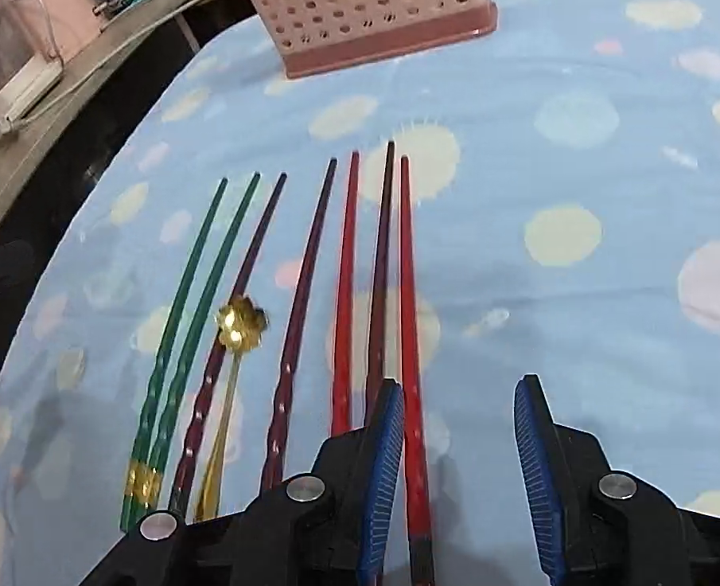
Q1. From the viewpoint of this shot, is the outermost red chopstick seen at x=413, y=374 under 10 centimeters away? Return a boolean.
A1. false

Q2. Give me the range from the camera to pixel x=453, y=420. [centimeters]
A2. about 18 centimeters

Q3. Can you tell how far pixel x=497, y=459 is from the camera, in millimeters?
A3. about 165 millimeters

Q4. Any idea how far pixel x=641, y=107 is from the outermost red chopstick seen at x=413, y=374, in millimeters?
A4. about 191 millimeters

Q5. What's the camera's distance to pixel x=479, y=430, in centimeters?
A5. about 17 centimeters

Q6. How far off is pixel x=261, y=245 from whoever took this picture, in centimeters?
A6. about 28 centimeters

